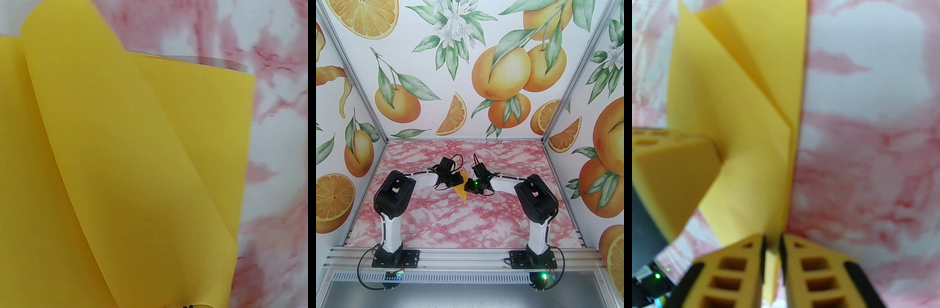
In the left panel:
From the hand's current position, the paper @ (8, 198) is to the left.
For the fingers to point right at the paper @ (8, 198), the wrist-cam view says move up.
